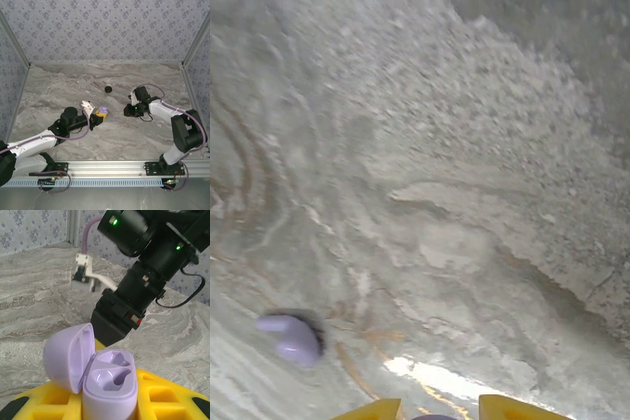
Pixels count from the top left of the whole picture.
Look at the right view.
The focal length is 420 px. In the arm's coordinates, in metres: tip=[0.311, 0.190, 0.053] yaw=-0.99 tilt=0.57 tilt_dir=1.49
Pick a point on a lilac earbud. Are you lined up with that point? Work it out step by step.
Lilac earbud: pixel (291, 336)
Where the gripper would land: (441, 416)
Gap right in the picture ≈ -0.075 m
Gap up in the picture ≈ 0.002 m
Picture right, in the arm's axes = (cos(yaw), sin(yaw)) = (cos(-0.99), sin(-0.99)) = (0.549, -0.836)
Picture up, in the arm's axes = (-sin(yaw), cos(yaw)) = (0.836, 0.549)
Move = gap right × picture right + gap up × picture up = -0.075 × (0.549, -0.836) + 0.002 × (0.836, 0.549) = (-0.040, 0.064) m
Target = tip + move = (0.311, 0.190) + (-0.040, 0.064) = (0.271, 0.254) m
Length of the move = √((-0.040)² + 0.064²) = 0.075 m
Lined up (within 0.02 m)? 0.075 ≥ 0.02, so no
